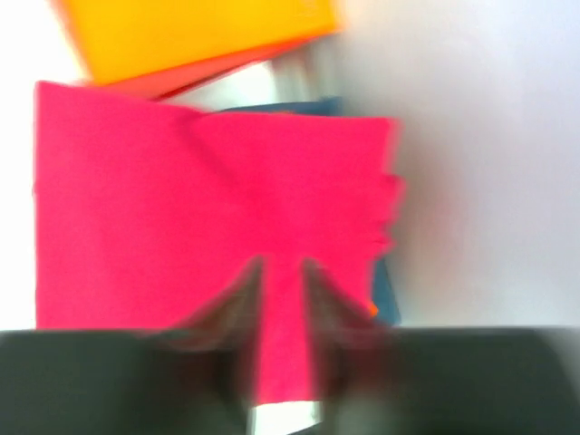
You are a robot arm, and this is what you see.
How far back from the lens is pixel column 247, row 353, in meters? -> 0.096 meters
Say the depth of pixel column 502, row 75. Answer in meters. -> 0.194 meters
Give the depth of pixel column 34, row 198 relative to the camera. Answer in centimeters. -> 23.7 centimeters
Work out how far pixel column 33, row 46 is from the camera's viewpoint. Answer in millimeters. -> 319 millimeters
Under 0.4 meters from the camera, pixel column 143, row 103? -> Yes
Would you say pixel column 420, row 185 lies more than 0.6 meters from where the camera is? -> No
